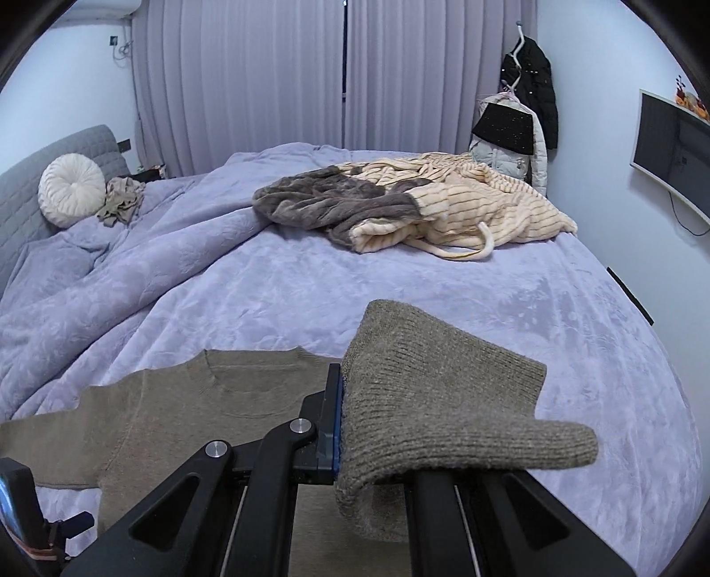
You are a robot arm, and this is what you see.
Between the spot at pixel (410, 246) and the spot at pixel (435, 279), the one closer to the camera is the spot at pixel (435, 279).
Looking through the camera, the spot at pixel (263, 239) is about 57.0 centimeters away.
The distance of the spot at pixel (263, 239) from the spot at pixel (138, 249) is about 29.2 centimeters.
